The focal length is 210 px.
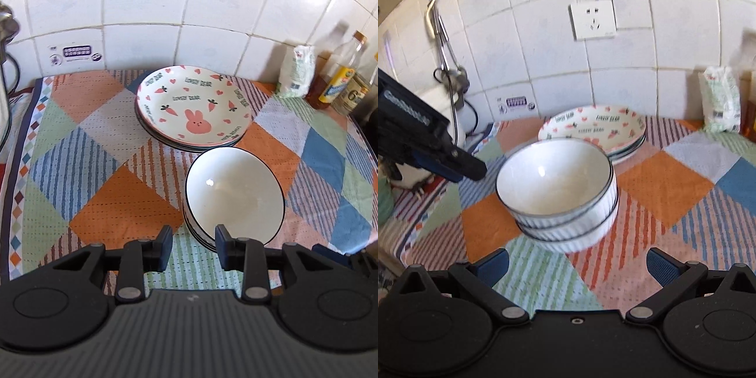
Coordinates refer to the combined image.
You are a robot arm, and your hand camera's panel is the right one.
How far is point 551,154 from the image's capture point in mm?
261

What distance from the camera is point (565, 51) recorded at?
423mm

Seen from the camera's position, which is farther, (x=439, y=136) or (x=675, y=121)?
(x=675, y=121)

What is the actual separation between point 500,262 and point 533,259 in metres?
0.150

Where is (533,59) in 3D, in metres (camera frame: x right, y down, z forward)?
(-0.083, -0.313, 0.451)

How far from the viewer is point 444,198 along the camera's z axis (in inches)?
15.78

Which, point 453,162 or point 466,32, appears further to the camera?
point 466,32

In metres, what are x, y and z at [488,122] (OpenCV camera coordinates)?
(-0.240, -0.204, 0.613)

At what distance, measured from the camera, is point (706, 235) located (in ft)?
0.732

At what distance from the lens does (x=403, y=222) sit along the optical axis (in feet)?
1.256

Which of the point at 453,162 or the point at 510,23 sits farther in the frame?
the point at 510,23

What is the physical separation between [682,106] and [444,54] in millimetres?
652

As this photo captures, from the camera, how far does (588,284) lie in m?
0.218

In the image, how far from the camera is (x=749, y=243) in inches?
7.68

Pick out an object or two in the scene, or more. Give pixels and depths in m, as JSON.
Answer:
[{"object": "patchwork cloth", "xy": [667, 186], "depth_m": 0.300}]

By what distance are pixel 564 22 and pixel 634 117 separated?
10.42 inches

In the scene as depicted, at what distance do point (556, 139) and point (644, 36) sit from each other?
1.065ft

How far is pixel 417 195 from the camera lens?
1.408 ft
